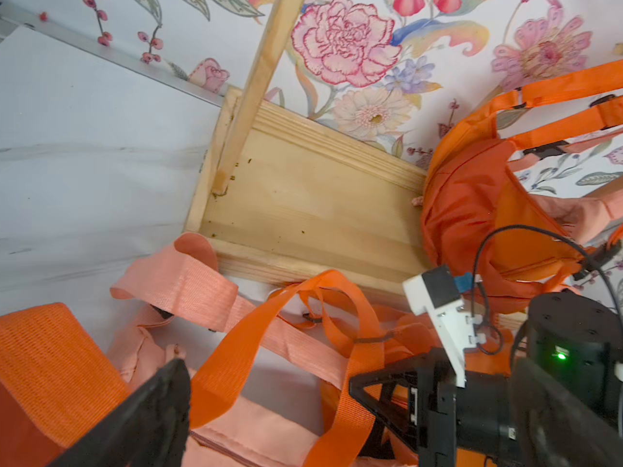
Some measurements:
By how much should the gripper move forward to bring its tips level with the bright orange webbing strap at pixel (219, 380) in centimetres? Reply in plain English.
About 8.5 centimetres along the axis.
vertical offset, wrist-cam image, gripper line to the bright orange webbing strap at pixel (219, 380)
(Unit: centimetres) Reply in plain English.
You need 12.4 centimetres down.
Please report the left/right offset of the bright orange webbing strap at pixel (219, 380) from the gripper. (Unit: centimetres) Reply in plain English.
9.3 centimetres left, roughly.
